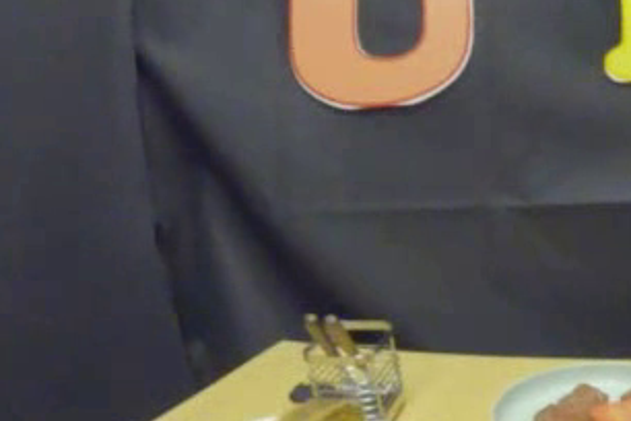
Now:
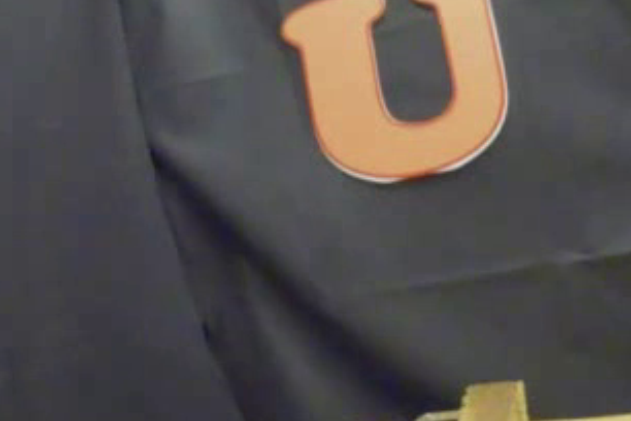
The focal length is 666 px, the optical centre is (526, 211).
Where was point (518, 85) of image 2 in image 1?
[484, 35]
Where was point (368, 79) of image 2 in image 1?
[346, 13]
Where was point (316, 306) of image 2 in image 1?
[261, 223]
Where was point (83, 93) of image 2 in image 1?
[83, 0]
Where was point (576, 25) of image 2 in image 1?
out of view
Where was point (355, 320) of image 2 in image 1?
[295, 241]
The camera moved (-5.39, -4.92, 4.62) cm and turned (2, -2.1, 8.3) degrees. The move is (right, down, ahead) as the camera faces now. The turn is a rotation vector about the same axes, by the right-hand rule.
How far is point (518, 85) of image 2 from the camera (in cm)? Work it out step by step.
Same point in image 1: (484, 35)
Lens distortion: too large to triangulate
Estimated depth ~ 86.0 cm
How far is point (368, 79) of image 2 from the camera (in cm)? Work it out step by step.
Same point in image 1: (346, 13)
Lens distortion: too large to triangulate
Estimated depth ~ 89.2 cm
